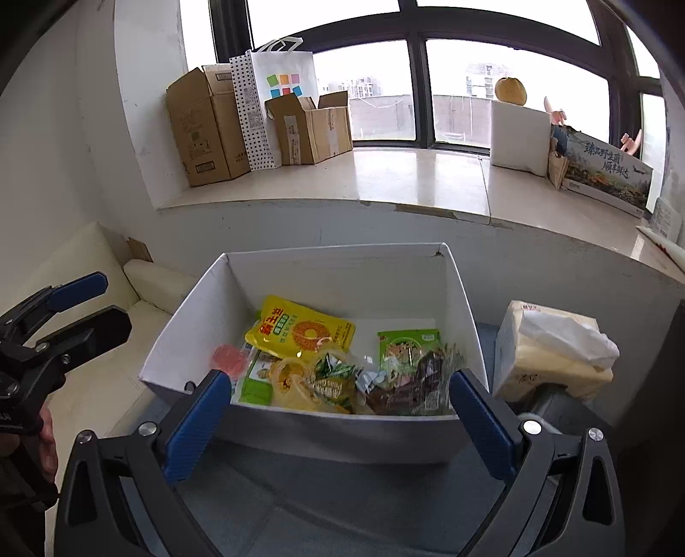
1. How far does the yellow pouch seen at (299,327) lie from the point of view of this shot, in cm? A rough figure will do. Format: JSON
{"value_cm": 33}
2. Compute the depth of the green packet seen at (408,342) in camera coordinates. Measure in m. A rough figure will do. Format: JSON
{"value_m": 0.31}
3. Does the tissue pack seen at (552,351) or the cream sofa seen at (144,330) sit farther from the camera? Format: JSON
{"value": "cream sofa"}
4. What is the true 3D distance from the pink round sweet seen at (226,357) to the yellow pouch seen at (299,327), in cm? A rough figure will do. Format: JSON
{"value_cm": 10}
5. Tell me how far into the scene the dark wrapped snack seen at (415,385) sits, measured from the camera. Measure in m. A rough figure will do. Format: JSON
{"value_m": 0.22}
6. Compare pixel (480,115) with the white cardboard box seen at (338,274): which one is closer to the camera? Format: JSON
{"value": "white cardboard box seen at (338,274)"}
